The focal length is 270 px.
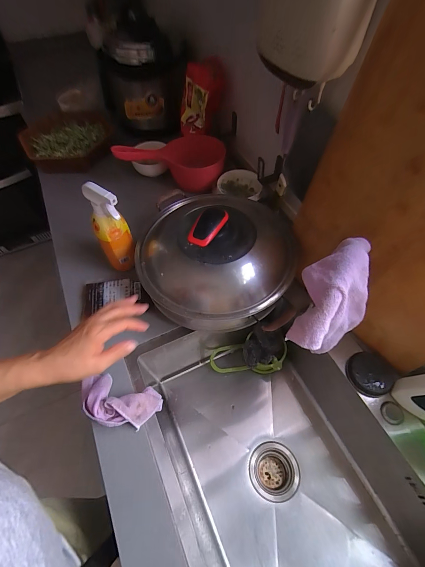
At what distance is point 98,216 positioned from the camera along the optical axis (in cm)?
54.2

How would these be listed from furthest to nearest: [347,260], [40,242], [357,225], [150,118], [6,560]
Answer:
[40,242], [150,118], [357,225], [347,260], [6,560]

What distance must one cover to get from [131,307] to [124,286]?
19.7 centimetres

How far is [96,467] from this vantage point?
1.001 metres

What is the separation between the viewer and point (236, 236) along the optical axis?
529mm

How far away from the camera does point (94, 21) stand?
1181 mm

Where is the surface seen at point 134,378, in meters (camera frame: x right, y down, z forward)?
(-0.155, 0.188, 0.538)

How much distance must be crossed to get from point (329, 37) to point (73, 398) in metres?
1.307

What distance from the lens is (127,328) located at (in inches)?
16.12

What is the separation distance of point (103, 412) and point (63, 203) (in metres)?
0.692

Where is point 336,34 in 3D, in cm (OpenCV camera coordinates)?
(16.2, -32.4, 36.1)

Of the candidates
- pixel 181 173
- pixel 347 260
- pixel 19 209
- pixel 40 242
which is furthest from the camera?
pixel 40 242

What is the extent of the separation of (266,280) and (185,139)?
1.689ft

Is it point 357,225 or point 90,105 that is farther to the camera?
point 90,105

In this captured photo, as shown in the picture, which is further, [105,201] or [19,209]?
[19,209]

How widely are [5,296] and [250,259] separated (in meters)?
1.869

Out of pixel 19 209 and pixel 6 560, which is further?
pixel 19 209

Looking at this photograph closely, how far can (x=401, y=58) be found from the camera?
1.099 ft

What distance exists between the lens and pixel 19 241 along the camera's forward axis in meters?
1.586

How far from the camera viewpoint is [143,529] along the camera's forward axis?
0.418 m

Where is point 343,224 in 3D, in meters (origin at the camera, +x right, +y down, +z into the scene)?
(0.240, -0.109, 0.504)

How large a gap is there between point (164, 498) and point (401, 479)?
0.596m

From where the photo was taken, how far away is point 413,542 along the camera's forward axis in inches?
22.43
